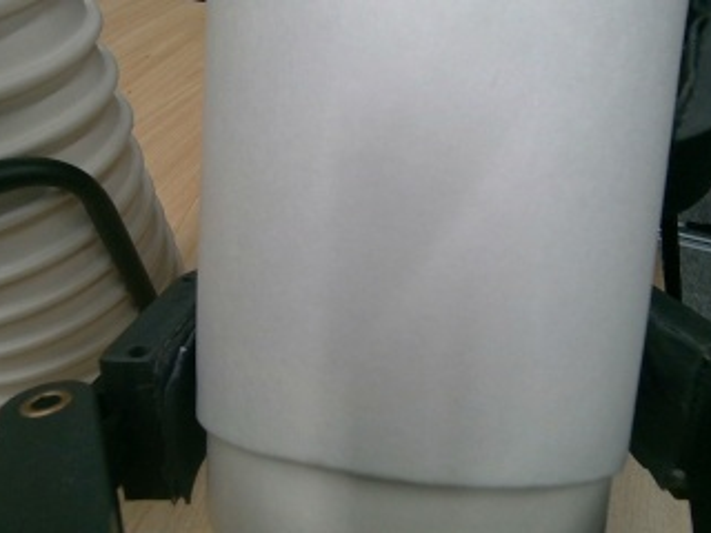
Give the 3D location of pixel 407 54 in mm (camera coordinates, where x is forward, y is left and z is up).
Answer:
(51, -6, 23)

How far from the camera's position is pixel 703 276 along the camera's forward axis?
1129mm

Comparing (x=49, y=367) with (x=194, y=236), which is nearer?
(x=49, y=367)

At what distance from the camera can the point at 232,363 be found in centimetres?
6.3

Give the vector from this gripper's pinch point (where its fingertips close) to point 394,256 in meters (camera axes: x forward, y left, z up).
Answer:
(-0.060, 0.005, 0.009)

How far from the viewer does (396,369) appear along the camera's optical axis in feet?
0.181

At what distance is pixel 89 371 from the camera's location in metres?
0.141

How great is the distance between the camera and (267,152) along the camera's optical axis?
0.057 meters

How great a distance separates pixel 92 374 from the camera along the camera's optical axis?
0.462 feet

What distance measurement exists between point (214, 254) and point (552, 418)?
4.7 centimetres

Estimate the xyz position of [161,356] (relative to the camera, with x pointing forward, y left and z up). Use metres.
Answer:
(0.069, 0.028, -0.013)

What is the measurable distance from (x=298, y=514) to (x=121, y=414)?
0.096 feet

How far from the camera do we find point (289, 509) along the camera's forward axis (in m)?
0.061

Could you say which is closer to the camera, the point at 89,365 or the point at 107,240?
the point at 107,240

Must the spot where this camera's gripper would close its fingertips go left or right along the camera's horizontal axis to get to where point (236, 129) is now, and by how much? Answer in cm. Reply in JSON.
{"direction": "left", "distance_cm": 2.4}

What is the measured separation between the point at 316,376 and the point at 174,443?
1.14 inches

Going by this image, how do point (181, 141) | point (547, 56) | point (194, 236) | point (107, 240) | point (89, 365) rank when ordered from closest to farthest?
1. point (547, 56)
2. point (107, 240)
3. point (89, 365)
4. point (194, 236)
5. point (181, 141)

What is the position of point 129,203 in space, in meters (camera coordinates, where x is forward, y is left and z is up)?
(0.135, 0.063, 0.018)

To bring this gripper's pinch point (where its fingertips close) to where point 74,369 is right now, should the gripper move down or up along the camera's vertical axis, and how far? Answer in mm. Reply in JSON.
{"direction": "down", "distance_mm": 23}

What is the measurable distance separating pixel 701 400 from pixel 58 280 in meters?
0.137

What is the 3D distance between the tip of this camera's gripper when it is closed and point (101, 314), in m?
0.086

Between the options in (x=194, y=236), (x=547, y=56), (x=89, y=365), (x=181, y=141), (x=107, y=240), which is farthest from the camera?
(x=181, y=141)

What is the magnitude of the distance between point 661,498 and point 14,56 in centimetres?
23.2

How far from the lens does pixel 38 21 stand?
9.7cm

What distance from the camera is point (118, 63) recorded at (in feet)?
1.359
